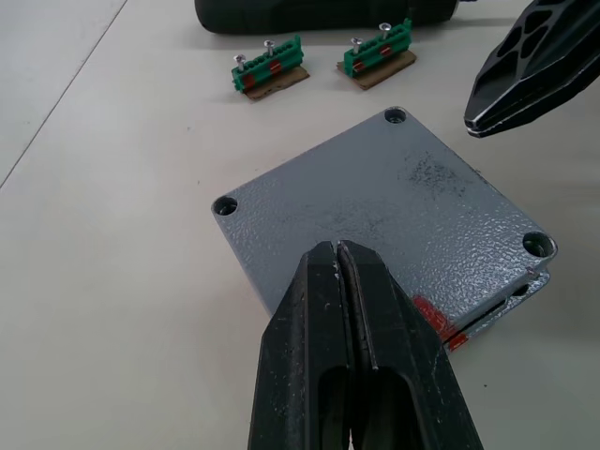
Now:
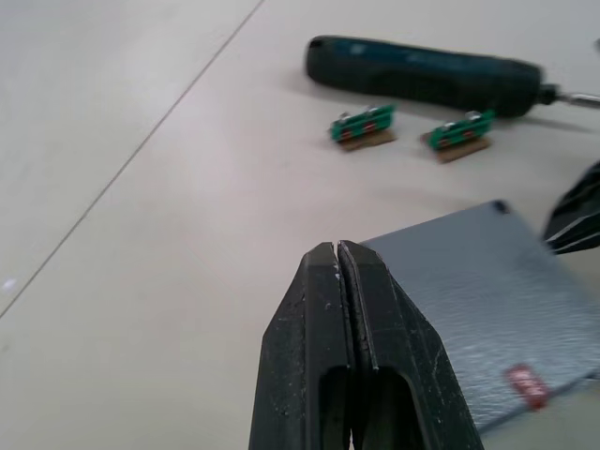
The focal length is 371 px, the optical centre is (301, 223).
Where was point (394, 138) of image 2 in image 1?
[307, 75]
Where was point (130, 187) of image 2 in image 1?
[22, 189]
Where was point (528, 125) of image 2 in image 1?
[457, 28]
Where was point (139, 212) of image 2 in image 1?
[32, 215]
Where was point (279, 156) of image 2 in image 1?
[182, 121]
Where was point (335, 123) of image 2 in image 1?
[234, 71]
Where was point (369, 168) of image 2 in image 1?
[282, 113]
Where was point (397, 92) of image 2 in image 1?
[305, 22]
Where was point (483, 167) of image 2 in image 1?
[410, 85]
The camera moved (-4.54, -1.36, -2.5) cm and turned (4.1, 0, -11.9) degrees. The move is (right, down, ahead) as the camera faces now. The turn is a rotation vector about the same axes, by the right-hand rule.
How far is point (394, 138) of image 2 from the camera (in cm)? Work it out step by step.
Match in image 1: (307, 75)
Lens distortion: small
Corrected for the turn = (307, 75) rotated by (-4.1, 0, 11.9) degrees = (334, 109)
Parallax in x = 334 - 394 = -60 px
Pixels from centre = 334 - 301 = 33 px
Depth = (focal length * move right - pixels from centre * move ahead) / parallax = (371 * (-4.54) - 33 * (-2.5)) / (-60) = (-1684.34 - (-82.5)) / (-60) = -1601.84 / (-60) = 26.7 cm
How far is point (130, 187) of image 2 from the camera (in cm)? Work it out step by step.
Match in image 1: (22, 189)
Lens distortion: small
Corrected for the turn = (22, 189) rotated by (-4.1, 0, 11.9) degrees = (35, 159)
Parallax in x = 35 - 130 = -95 px
Pixels from centre = 35 - 301 = -266 px
Depth = (focal length * move right - pixels from centre * move ahead) / parallax = (371 * (-4.54) - (-266) * (-2.5)) / (-95) = (-1684.34 - 665) / (-95) = -2349.34 / (-95) = 24.7 cm
